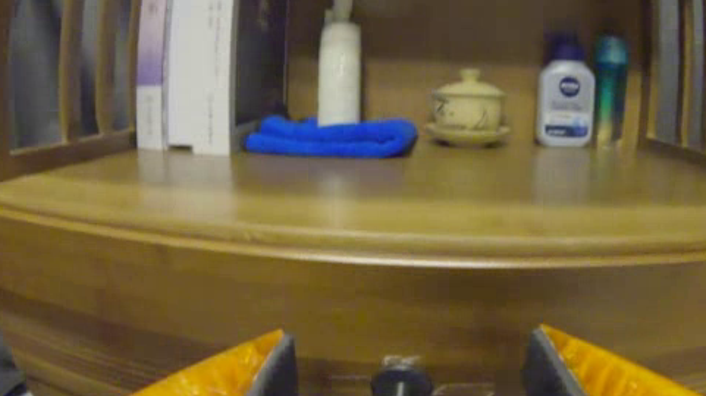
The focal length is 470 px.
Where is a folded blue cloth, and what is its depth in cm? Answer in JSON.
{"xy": [332, 134], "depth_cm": 39.1}
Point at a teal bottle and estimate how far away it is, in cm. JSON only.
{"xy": [611, 81], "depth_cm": 49.9}
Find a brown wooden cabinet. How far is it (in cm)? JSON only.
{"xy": [79, 308], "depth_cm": 19.5}
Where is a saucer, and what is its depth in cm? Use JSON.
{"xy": [470, 140], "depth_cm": 45.9}
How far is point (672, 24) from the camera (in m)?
0.452
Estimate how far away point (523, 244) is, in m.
0.192
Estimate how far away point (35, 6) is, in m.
0.802
